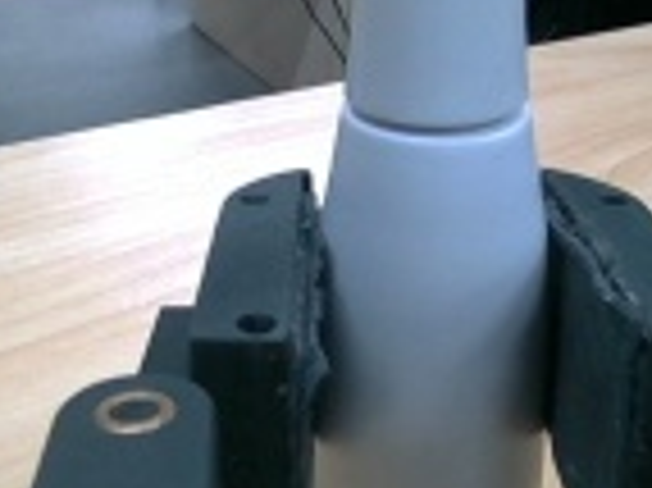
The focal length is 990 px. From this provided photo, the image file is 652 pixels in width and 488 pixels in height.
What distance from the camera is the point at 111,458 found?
0.07 meters

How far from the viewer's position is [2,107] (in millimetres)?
1683

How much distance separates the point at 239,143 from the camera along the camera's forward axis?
0.41 meters

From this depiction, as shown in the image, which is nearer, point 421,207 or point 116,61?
point 421,207

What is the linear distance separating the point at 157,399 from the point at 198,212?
11.67 inches

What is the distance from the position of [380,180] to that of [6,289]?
0.824 ft

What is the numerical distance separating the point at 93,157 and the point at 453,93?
0.32 m

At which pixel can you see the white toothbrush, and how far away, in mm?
(435, 221), 90 mm

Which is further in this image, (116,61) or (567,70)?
(116,61)

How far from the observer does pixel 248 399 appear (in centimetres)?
7.6

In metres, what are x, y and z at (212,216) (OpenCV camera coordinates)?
(-0.042, -0.010, 0.362)

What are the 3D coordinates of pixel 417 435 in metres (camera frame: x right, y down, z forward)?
(0.009, 0.018, 0.095)

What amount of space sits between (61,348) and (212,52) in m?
1.70

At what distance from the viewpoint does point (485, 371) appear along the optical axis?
0.09 meters

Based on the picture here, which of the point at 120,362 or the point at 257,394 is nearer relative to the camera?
the point at 257,394

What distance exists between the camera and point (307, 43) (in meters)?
1.67

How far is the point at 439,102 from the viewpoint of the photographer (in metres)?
0.09

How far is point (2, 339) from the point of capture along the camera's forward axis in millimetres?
297
